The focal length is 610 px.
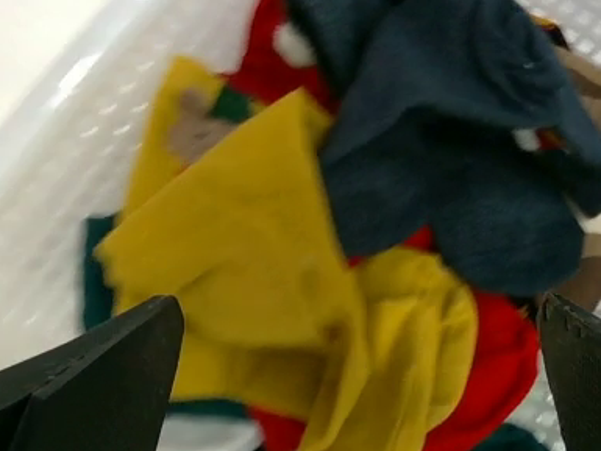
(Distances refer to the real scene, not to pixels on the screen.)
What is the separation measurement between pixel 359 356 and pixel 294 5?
0.134 m

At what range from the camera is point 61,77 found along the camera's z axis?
8.66 inches

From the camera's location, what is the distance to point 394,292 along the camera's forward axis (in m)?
0.245

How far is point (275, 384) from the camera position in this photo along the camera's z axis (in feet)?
0.807

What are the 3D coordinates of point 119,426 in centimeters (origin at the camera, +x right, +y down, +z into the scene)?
(-3.4, 3.8, 11.6)

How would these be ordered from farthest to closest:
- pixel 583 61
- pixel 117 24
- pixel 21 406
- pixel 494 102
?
pixel 583 61
pixel 117 24
pixel 494 102
pixel 21 406

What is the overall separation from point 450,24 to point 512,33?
24mm

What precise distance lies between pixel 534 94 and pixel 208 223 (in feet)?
0.380

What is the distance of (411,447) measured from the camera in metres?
0.225

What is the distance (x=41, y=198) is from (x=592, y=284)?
0.236 meters

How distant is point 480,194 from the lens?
0.852 feet

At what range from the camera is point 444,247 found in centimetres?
24.9

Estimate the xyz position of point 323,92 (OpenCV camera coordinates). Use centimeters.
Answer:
(1.0, -5.7, 26.6)

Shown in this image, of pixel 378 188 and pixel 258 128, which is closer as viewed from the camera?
pixel 258 128

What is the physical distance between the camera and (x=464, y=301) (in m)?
0.246

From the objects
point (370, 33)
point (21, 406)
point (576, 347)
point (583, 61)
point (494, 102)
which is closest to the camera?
point (21, 406)

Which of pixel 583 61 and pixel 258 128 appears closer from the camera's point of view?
pixel 258 128

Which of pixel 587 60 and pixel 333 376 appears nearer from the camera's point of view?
pixel 333 376

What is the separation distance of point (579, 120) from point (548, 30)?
111 mm

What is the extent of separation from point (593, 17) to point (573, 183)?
9.6cm

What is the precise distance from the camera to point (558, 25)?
31.3cm

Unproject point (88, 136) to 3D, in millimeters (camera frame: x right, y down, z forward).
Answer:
(-79, -33, 235)

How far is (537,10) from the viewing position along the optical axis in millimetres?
314
